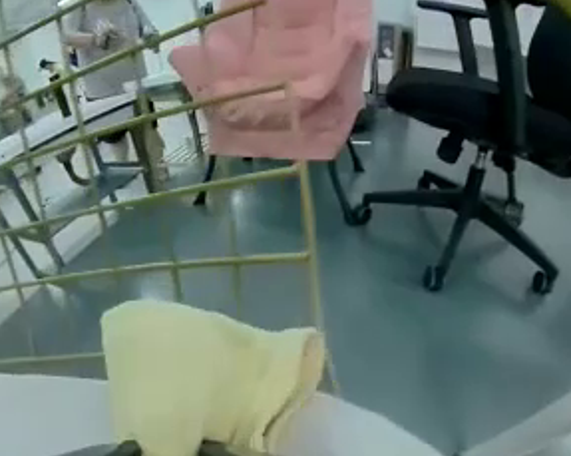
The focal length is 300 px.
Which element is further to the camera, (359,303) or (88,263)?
(88,263)

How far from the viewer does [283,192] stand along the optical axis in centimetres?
133.7

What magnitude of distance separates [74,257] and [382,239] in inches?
45.76

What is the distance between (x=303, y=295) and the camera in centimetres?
83.3

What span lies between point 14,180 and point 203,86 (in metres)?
0.705

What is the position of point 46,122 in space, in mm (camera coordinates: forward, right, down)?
(1078, -1033, -550)

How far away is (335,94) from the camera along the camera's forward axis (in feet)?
2.917

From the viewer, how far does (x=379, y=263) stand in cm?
92.8

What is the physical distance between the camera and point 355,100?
1001 millimetres

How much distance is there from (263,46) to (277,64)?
0.119 m

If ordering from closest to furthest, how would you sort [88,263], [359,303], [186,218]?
[359,303] → [88,263] → [186,218]

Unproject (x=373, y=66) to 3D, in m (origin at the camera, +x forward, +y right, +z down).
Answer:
(2.307, 0.703, -1.208)

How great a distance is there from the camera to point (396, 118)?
88.57 inches

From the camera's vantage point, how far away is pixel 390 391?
0.590 metres

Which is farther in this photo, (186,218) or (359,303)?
(186,218)

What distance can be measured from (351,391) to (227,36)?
1.312 meters

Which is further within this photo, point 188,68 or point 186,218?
point 186,218

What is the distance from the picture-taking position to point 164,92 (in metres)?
1.626

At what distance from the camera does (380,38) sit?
219.6 cm

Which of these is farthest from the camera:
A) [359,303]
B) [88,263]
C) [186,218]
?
[186,218]

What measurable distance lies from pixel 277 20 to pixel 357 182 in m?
0.763

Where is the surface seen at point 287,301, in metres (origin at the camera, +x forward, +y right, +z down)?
(0.812, 0.010, 0.196)

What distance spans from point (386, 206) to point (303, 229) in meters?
0.361
